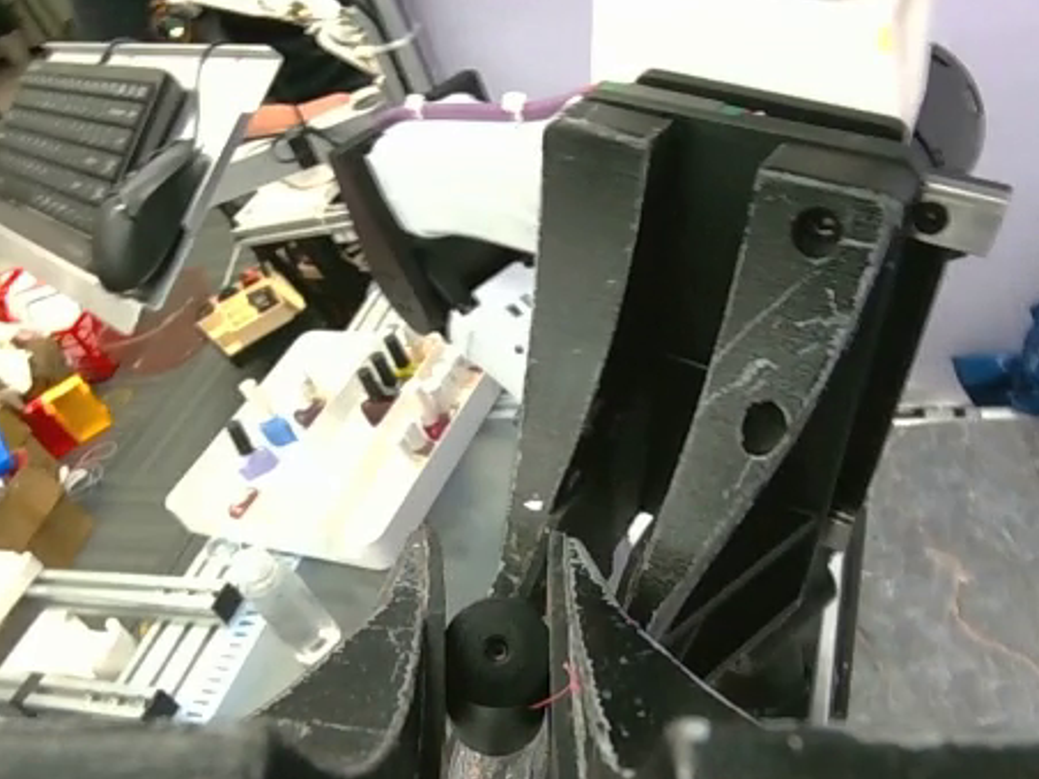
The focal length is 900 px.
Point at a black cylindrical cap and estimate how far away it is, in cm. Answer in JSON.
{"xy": [495, 637], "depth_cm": 12.2}
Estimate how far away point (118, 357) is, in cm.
316.5
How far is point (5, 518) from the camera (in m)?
2.256
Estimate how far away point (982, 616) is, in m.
0.563
